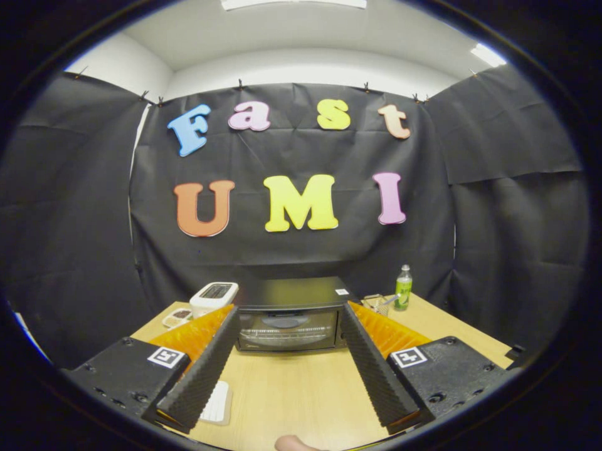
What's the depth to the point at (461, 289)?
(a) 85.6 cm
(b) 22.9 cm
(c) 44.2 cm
a
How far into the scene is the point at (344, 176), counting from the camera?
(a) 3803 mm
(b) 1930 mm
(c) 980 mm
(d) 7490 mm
c
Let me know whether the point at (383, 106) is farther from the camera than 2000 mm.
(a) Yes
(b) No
b
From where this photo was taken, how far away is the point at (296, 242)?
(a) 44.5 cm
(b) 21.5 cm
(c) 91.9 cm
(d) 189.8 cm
c
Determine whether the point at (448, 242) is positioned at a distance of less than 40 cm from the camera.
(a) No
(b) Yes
a
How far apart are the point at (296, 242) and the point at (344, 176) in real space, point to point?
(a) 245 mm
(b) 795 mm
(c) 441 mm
c
